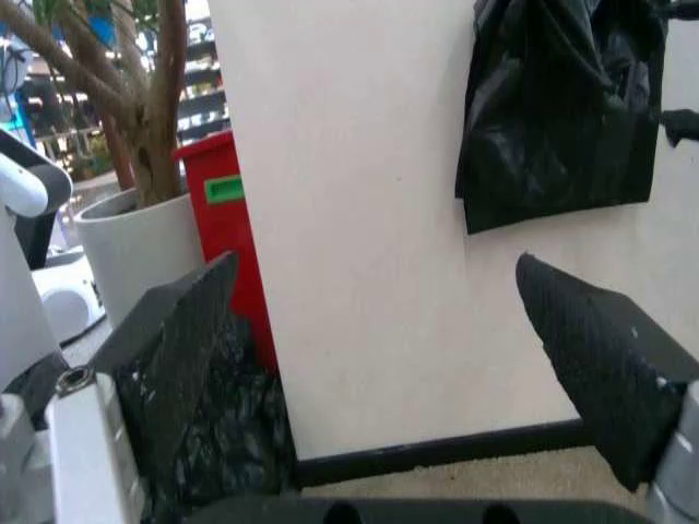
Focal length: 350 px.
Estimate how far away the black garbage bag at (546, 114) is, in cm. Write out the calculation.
True size ≈ 30.8 cm
Edge pixels: (465, 108), (658, 124)
Size in pixels = √((658 - 465)² + (124 - 108)²) = 194 px
Distance from the camera = focal length · true size / size in pixels = 350 · 30.8 / 194 = 55.6 cm
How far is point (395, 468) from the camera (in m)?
0.79
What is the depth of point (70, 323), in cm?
152.6
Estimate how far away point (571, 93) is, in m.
0.54
